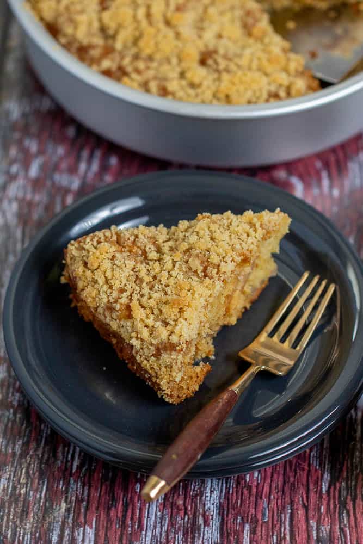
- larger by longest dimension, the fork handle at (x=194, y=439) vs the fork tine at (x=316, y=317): The fork handle
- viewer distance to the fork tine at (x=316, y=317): 20.3 in
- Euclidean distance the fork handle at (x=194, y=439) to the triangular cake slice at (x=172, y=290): 3.3 in
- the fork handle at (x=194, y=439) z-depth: 17.6 in
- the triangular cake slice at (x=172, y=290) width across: 3.2 in
